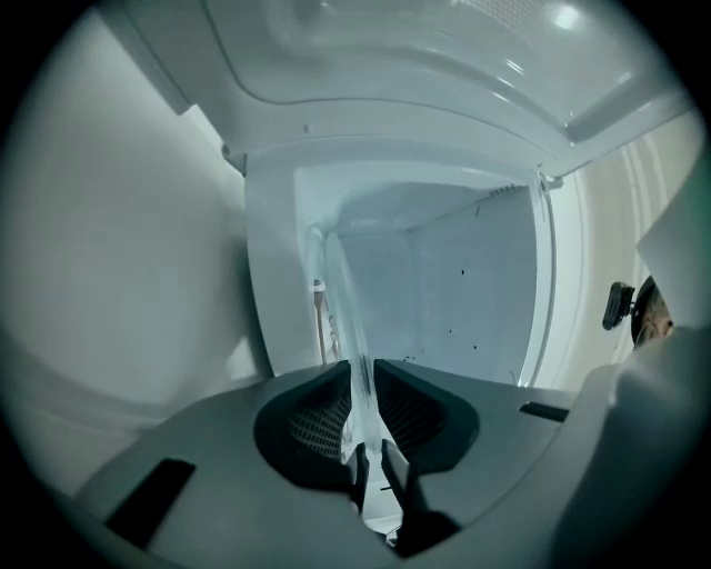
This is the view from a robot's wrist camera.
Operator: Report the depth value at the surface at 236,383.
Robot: About 0.073 m
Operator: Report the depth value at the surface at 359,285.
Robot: About 0.338 m
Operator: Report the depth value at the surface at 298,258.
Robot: About 0.084 m
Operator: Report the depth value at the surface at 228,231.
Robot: About 0.084 m
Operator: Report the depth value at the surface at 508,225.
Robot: About 0.121 m
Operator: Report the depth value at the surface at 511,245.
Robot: About 0.122 m
